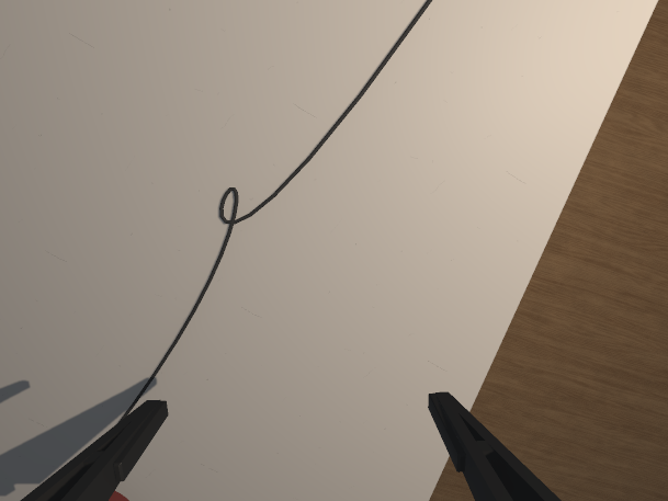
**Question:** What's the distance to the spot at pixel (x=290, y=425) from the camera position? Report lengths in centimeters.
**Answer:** It's roughly 33.7cm from the lens.

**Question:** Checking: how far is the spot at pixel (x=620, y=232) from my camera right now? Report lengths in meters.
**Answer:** It's roughly 1.202m from the lens.

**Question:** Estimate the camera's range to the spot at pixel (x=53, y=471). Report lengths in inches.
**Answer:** About 13.9in from the camera.

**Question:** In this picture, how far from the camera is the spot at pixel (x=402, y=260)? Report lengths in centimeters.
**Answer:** 30.0cm.

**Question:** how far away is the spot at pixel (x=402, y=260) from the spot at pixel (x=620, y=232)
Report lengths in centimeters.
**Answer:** It's about 129.9cm.

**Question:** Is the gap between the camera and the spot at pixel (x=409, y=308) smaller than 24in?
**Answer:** Yep.

